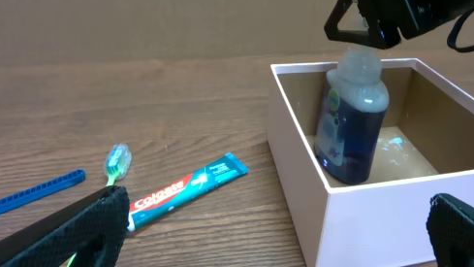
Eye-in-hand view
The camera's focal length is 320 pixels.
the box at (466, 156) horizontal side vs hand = right
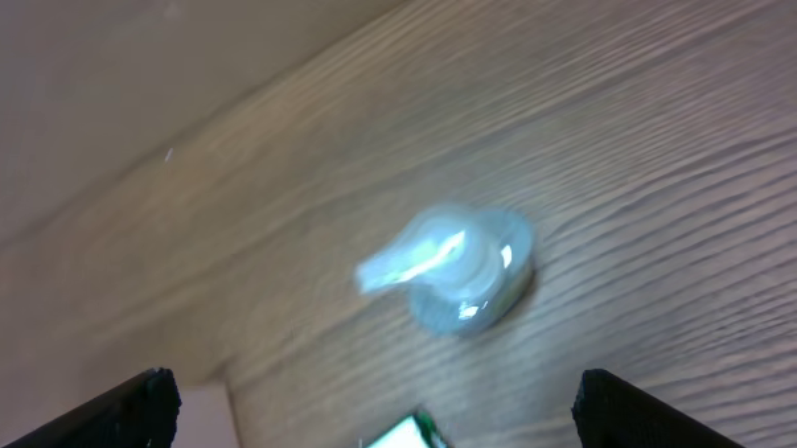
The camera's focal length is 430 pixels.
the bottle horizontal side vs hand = right
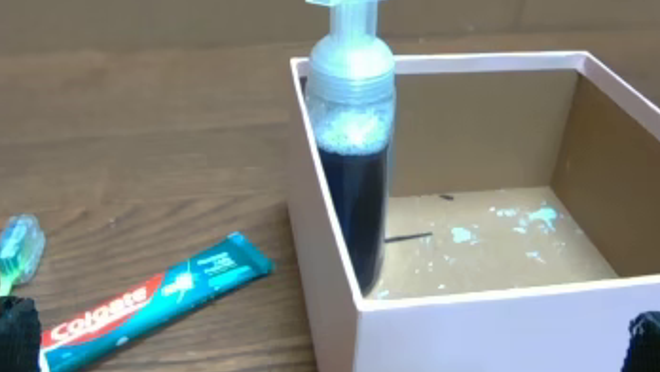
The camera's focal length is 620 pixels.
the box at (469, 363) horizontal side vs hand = right
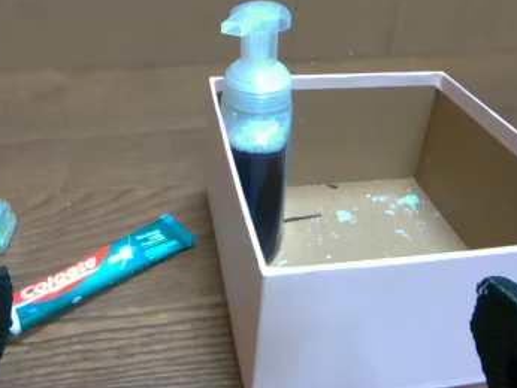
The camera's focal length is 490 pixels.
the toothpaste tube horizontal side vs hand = left
